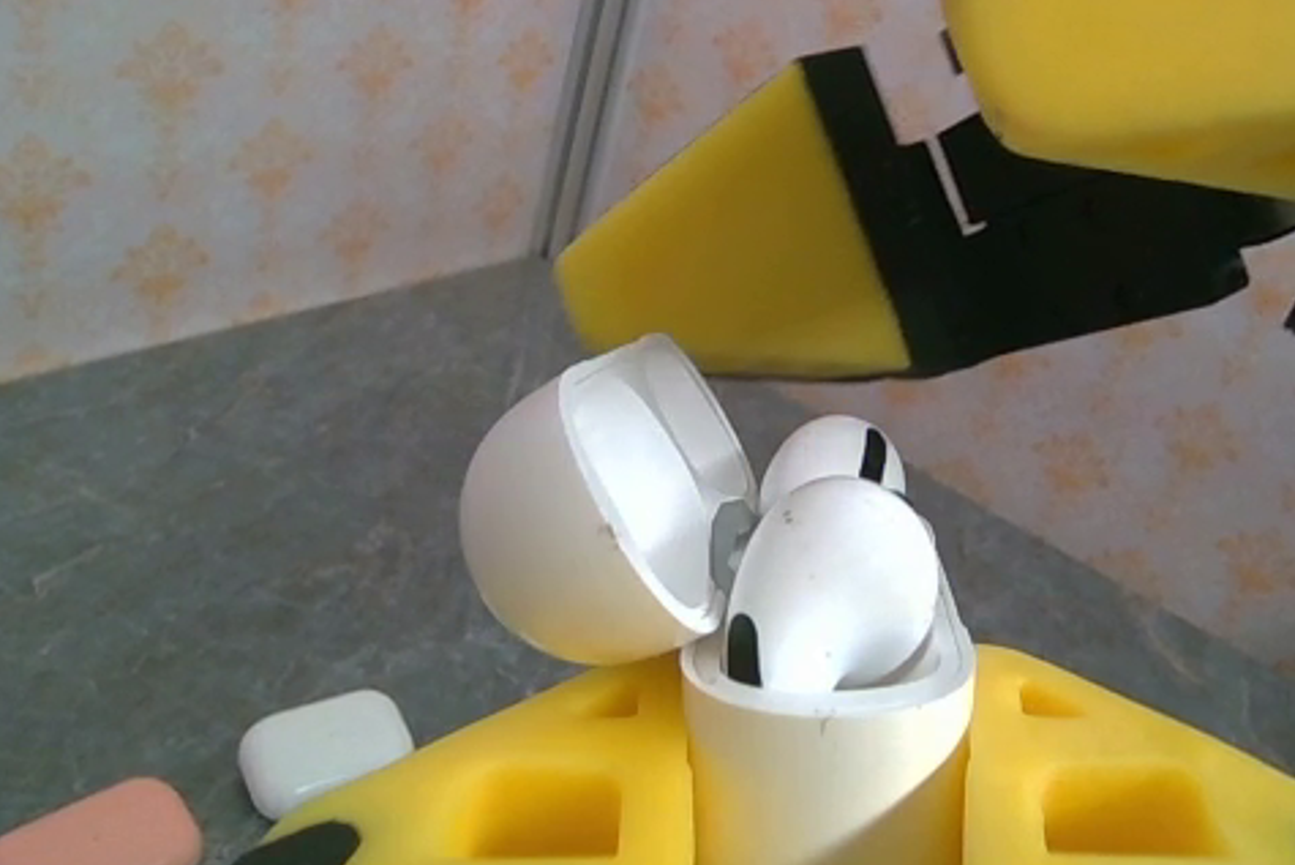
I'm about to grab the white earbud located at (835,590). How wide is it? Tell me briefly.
The estimated width of the white earbud located at (835,590) is 0.014 m.

